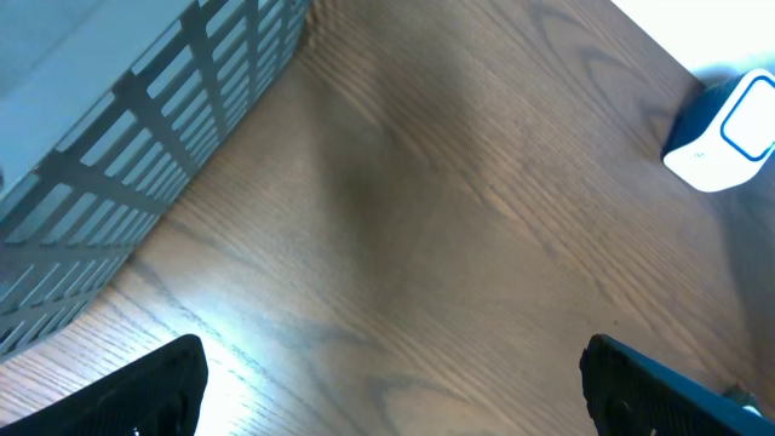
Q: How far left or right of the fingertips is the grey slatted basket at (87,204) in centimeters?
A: 14.3 cm to the left to line up with the grey slatted basket at (87,204).
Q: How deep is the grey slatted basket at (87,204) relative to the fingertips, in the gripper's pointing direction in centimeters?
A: Around 9.7 cm forward.
